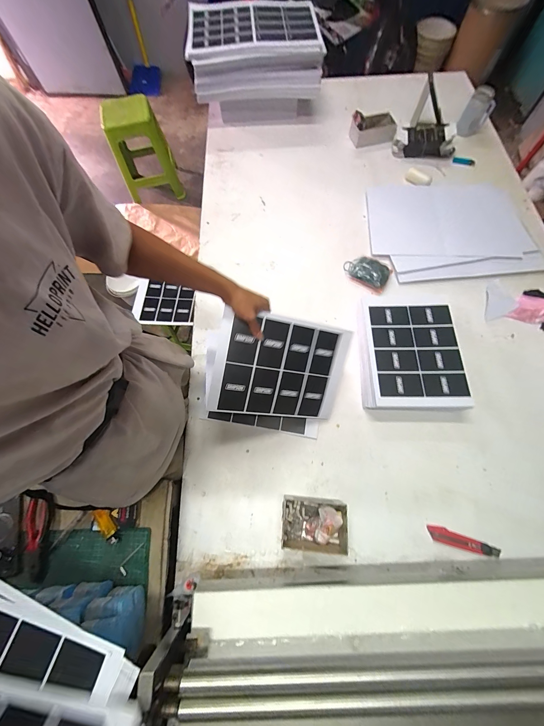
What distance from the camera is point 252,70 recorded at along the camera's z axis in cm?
98.8

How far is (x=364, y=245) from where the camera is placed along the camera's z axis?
92.8 cm

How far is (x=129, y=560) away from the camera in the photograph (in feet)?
1.832

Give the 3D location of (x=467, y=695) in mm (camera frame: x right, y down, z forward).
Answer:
(268, 455, 373)

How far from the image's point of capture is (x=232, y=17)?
105.3 cm

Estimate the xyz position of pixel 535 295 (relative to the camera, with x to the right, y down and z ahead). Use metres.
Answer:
(0.815, -0.208, 0.844)

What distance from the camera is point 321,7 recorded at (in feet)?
5.746

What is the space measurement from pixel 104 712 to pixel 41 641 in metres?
0.136

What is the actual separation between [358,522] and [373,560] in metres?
0.079

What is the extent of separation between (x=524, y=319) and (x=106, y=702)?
122.7cm

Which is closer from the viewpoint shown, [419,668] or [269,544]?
[419,668]

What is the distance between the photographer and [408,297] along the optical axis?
799 millimetres

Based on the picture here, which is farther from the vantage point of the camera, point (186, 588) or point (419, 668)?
point (186, 588)

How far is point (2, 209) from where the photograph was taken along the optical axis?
196 mm

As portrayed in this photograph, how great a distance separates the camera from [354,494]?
26.57 inches

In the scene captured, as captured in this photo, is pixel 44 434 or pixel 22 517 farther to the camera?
pixel 22 517

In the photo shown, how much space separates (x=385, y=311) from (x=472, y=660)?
697 millimetres

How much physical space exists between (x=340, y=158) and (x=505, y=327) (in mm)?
867

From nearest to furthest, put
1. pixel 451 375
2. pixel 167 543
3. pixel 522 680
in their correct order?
1. pixel 522 680
2. pixel 167 543
3. pixel 451 375

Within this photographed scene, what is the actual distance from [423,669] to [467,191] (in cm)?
124.2

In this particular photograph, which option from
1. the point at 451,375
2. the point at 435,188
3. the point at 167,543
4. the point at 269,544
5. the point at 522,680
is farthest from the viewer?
the point at 435,188

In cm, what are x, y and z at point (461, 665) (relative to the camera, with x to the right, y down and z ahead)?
(27.3, 43.6, 39.4)

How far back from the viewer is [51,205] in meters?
0.236
